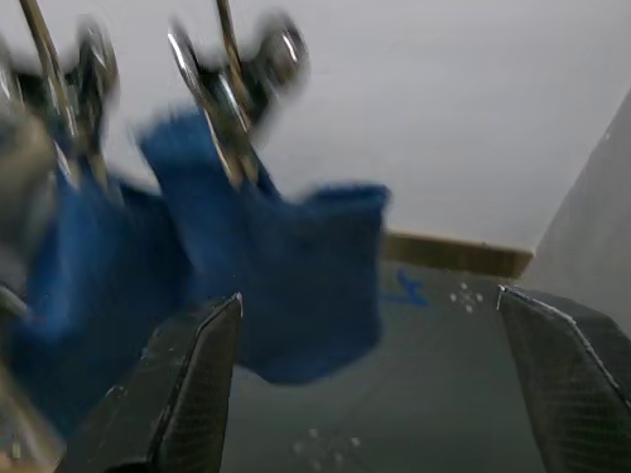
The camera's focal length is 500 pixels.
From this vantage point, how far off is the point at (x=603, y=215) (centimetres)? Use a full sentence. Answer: The z-distance from the camera to the point at (x=603, y=215) is 80.9 centimetres.
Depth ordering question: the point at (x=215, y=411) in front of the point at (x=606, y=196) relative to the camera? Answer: Yes.
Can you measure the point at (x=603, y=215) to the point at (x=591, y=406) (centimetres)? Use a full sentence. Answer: The point at (x=591, y=406) lies at a distance from the point at (x=603, y=215) of about 86.4 centimetres.
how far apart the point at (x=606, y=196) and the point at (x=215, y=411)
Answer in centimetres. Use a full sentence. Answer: The actual distance between the point at (x=606, y=196) and the point at (x=215, y=411) is close to 88.6 centimetres.
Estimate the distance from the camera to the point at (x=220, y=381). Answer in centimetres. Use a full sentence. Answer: Seen from the camera, the point at (x=220, y=381) lies at a depth of 8.1 centimetres.
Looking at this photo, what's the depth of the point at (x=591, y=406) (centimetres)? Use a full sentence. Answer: Measured from the camera, the point at (x=591, y=406) is 7.0 centimetres away.
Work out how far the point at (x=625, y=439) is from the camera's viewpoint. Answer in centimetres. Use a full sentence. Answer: From where the picture was taken, the point at (x=625, y=439) is about 6.3 centimetres away.
